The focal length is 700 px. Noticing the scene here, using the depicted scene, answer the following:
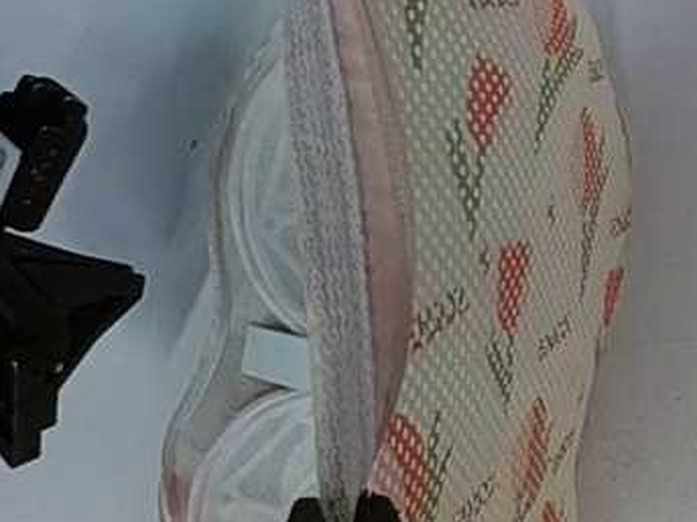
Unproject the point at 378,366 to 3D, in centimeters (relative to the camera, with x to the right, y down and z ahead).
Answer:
(0.4, 1.4, 9.5)

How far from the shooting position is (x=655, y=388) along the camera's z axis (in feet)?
0.831

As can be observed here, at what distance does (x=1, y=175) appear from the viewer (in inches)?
8.64

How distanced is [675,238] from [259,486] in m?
0.208

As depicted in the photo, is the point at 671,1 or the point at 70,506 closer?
the point at 671,1

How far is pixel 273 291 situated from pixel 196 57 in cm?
13.3

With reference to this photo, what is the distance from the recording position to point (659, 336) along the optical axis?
253mm

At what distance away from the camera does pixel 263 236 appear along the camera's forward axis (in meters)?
0.303

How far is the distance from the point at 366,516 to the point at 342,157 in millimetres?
48

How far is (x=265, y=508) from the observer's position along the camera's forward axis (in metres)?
0.308

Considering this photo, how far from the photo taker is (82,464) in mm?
372

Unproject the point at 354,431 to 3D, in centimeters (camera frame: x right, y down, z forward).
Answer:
(0.1, 2.3, 9.4)

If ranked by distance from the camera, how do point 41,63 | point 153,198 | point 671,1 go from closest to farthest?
point 671,1, point 153,198, point 41,63

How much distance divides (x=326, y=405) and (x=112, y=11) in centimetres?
34.7

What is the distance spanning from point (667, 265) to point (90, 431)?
1.004 ft

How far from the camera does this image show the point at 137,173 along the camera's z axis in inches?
14.07

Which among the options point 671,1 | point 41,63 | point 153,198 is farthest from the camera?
point 41,63

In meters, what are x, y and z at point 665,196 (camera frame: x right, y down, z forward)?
(0.123, -0.023, 0.252)

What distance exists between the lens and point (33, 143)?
0.220 metres

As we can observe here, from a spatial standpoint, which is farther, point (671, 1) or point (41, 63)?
point (41, 63)

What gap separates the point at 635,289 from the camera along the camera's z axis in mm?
257

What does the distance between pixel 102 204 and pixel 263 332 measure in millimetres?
131
